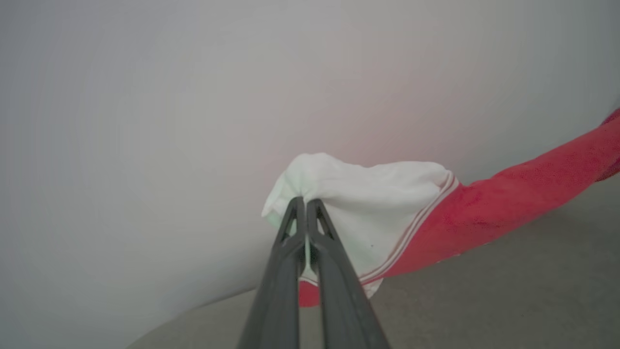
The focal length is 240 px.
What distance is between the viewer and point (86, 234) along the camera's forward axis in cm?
34.8

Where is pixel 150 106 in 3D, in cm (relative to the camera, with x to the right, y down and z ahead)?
(-18.6, -8.9, 26.9)

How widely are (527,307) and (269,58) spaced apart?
1.307 ft

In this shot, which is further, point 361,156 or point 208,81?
point 361,156

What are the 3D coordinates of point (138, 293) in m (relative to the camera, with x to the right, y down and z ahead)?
(-0.331, 0.211, 0.439)

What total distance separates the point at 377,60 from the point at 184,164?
28.4 cm

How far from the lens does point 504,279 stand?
27.9 cm

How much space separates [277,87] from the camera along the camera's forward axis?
0.935 ft

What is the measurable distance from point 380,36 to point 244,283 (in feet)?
1.570

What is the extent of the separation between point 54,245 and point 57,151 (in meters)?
0.176

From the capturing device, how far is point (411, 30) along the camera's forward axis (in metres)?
0.277

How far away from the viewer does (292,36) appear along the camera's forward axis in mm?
257

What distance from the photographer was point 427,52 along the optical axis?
294mm

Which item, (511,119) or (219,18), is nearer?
(219,18)

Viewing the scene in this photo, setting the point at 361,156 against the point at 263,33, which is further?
the point at 361,156

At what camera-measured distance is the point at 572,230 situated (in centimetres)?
31.1

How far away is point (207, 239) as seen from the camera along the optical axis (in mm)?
399
